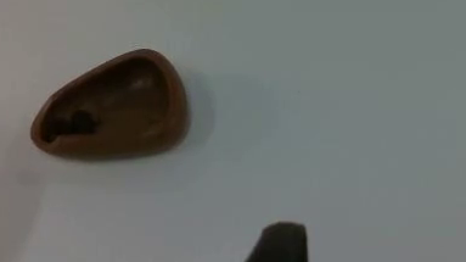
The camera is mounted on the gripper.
> What does the cup @ column 112, row 106 measure lengthwise? Answer in a sentence.
It measures roughly 0.095m.
> Compute the depth of the cup @ column 112, row 106 in camera coordinates. Tell me briefly.
Close to 0.478m.
